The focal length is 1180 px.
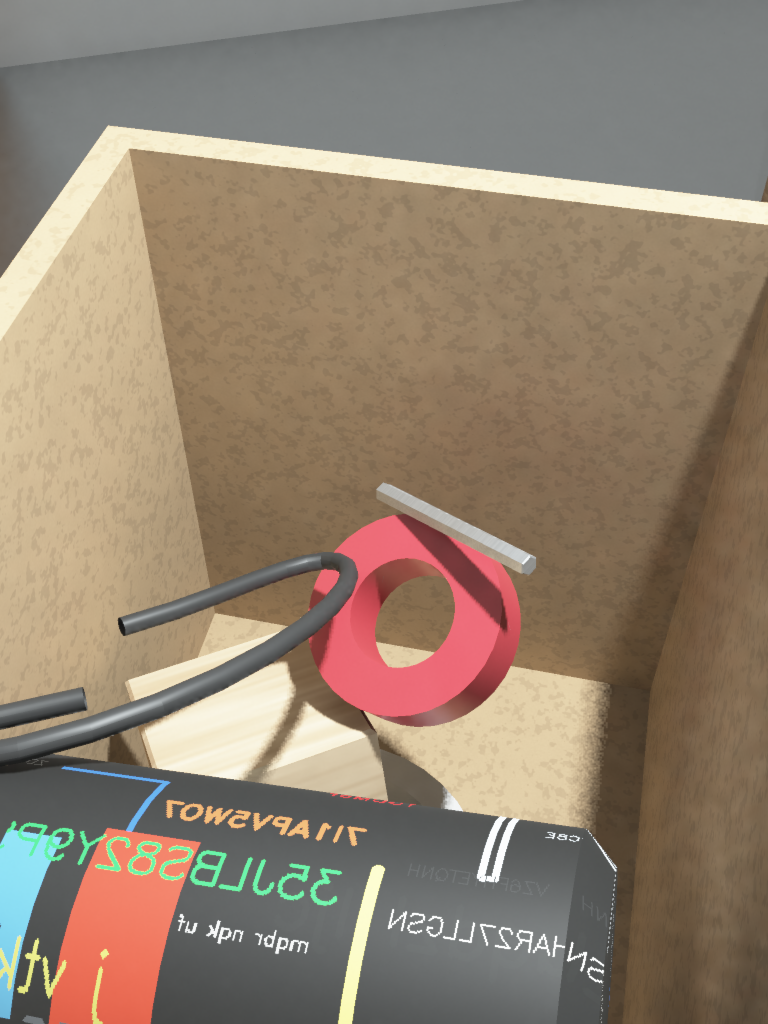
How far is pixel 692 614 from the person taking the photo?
14.69 inches

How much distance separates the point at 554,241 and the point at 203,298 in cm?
11.1

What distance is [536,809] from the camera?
1.424 ft

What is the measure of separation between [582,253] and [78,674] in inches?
7.56

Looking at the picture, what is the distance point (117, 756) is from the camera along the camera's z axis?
403 millimetres

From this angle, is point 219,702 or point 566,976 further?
point 219,702

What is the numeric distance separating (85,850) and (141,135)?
21.1 cm

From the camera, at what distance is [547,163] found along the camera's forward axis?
2.289 m

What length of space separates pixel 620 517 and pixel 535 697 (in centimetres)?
10.0

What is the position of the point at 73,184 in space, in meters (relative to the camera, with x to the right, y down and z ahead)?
(-0.084, -0.088, 0.320)

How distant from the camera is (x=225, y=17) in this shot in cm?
259.3

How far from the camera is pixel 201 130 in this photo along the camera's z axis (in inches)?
93.48

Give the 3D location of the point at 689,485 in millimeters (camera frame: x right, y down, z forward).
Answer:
(98, -9, 381)

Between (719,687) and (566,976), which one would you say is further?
(719,687)

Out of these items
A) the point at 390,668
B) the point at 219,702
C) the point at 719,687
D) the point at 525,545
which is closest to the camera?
the point at 719,687

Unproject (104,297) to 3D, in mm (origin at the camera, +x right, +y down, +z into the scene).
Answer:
(-78, -60, 332)

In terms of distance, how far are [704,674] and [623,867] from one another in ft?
0.407

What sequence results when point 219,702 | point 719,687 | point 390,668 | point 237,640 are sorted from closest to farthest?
point 719,687, point 390,668, point 219,702, point 237,640

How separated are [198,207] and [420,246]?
6.5 centimetres

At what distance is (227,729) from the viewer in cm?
34.6

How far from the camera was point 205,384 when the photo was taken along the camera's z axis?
39.5cm

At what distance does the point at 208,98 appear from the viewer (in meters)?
2.457

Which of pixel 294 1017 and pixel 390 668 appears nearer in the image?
pixel 294 1017
